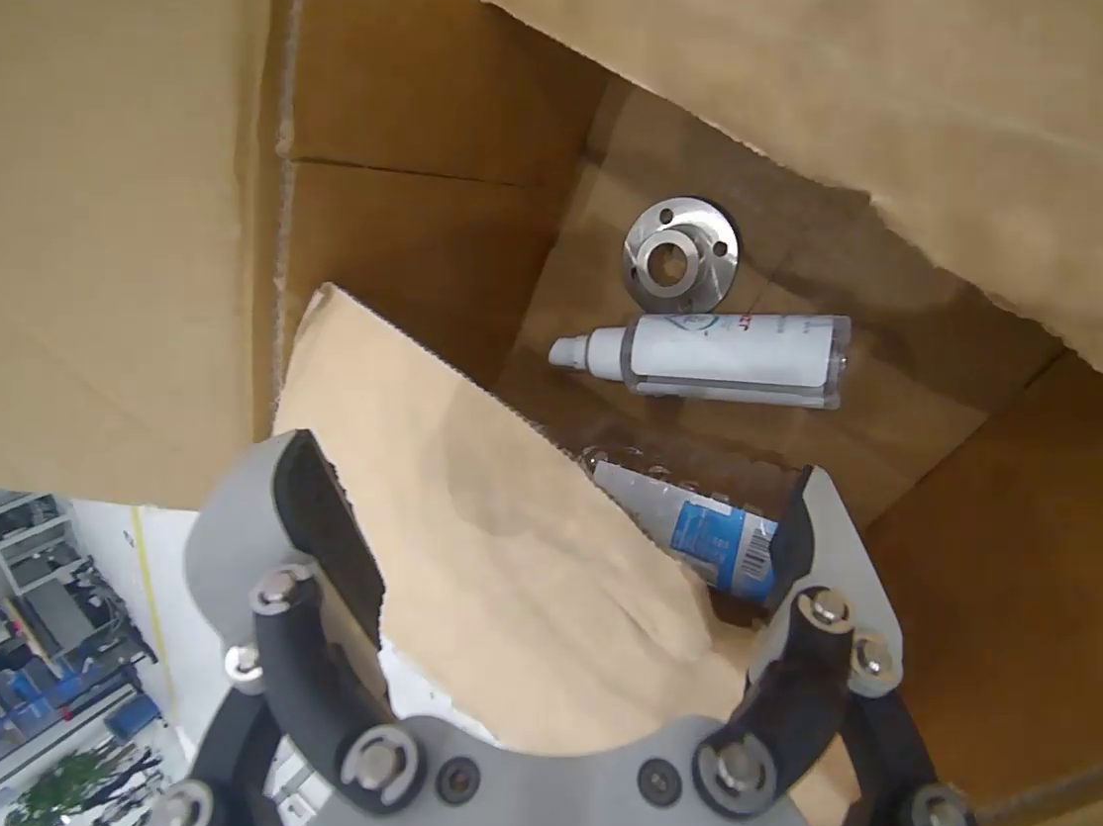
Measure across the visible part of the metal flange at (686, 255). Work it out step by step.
Real size ≈ 5.6 cm
Edges: (623, 255), (739, 255)
Size in the image = 739 - 623 = 116 px
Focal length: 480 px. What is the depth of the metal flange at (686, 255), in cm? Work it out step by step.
Depth = focal length × real size / size in the image = 480 × 5.6 / 116 = 23.2 cm
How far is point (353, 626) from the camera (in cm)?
8.8
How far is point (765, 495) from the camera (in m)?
0.247
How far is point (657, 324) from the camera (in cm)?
22.2
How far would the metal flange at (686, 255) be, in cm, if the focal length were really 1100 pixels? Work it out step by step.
Depth = focal length × real size / size in the image = 1100 × 5.6 / 116 = 53.1 cm
